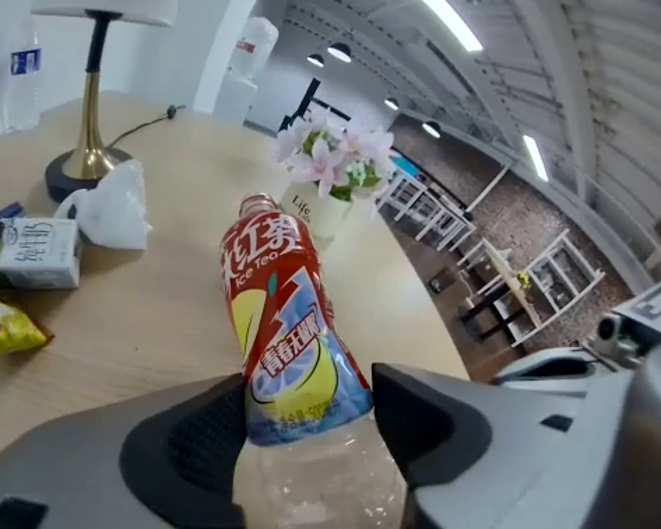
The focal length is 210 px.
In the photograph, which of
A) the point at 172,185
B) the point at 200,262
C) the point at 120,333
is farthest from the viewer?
the point at 172,185

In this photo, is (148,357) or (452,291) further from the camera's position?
(452,291)

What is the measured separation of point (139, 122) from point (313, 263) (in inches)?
23.03

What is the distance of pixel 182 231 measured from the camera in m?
0.22

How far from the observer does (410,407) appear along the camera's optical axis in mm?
64

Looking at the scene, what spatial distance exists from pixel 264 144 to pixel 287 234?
0.63 meters

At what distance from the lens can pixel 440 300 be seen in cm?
257.1

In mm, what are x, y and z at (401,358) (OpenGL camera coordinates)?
(106, -137, -289)

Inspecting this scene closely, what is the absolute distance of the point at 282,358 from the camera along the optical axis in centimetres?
7.8

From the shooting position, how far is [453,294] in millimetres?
2971

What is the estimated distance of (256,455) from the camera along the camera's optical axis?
0.12m

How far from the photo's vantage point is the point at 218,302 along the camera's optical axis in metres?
0.19

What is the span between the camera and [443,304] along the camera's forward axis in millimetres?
2552

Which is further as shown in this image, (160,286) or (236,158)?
(236,158)

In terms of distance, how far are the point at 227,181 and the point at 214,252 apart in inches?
7.37

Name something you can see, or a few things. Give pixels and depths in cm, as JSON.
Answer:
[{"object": "bottle", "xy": [282, 315], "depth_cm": 8.5}]

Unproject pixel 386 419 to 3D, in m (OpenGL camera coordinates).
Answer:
(0.025, -0.064, -0.076)

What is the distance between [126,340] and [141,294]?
0.05m
